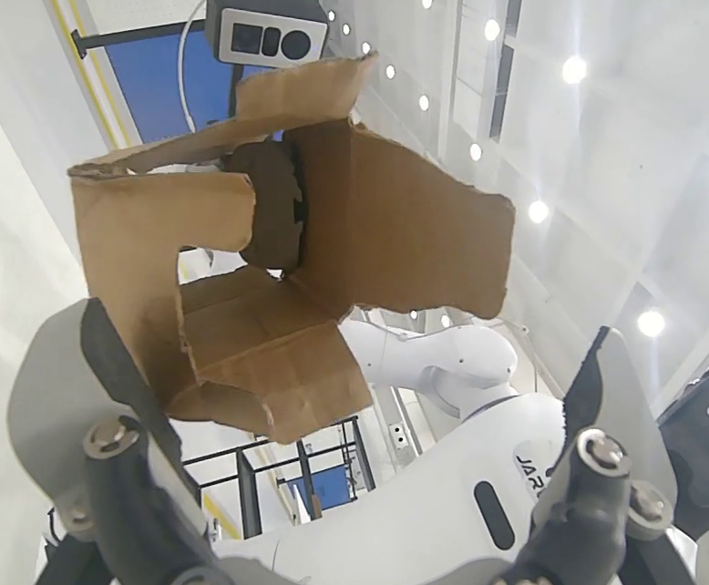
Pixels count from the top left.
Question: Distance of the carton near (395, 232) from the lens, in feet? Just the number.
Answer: 0.5

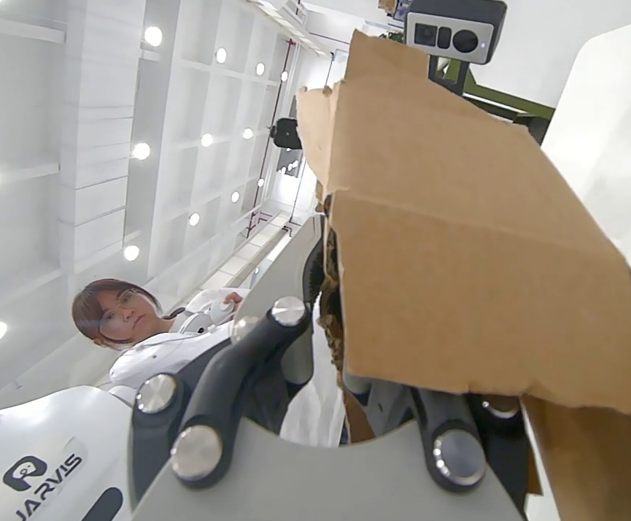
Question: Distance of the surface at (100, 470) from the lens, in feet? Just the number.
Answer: 1.2

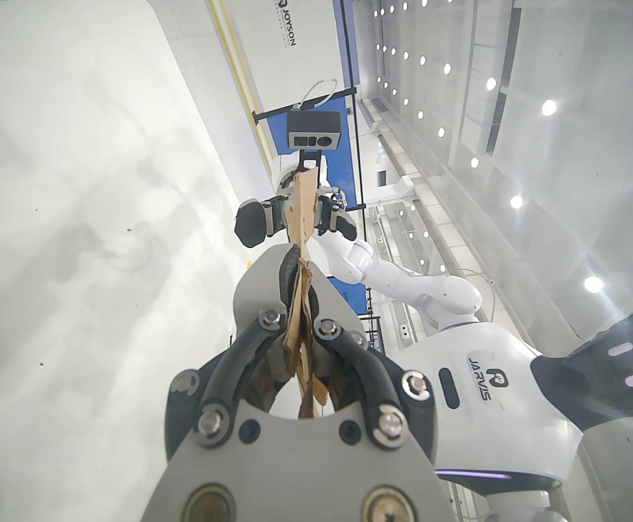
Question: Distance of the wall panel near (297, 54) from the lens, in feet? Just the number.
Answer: 7.4

